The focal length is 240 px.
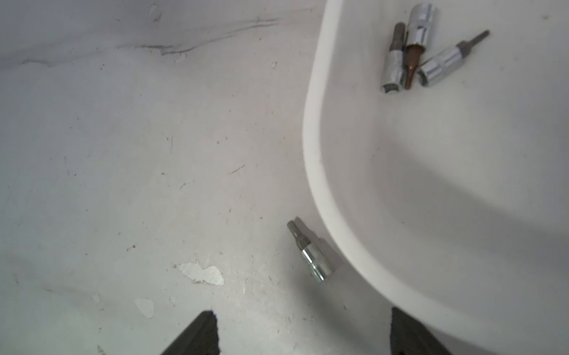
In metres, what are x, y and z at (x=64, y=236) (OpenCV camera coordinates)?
(-0.173, 0.044, 0.202)

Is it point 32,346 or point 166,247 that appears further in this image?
point 32,346

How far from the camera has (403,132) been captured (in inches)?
4.74

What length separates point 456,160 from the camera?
0.361 feet

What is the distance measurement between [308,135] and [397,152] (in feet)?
0.231

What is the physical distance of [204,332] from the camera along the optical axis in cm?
8.4

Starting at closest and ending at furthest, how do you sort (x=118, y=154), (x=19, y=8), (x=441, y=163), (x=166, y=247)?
(x=441, y=163), (x=166, y=247), (x=118, y=154), (x=19, y=8)

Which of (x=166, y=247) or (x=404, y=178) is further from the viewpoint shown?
(x=166, y=247)

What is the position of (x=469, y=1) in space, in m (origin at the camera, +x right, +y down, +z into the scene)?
(0.094, -0.083, 0.118)

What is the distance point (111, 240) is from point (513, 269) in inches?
9.45

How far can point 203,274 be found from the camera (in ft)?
0.503

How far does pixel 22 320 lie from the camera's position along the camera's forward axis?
20.5cm

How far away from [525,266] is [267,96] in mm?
152

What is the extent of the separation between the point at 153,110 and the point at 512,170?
221 millimetres

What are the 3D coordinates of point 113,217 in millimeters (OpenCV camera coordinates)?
(-125, 28, 187)

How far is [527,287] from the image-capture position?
9.6cm

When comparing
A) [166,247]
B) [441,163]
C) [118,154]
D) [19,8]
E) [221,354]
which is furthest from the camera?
[19,8]

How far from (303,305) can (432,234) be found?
74 millimetres

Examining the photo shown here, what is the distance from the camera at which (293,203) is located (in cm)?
13.9

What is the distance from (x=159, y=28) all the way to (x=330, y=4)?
176mm

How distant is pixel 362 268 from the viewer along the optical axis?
0.198ft

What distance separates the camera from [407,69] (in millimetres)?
120
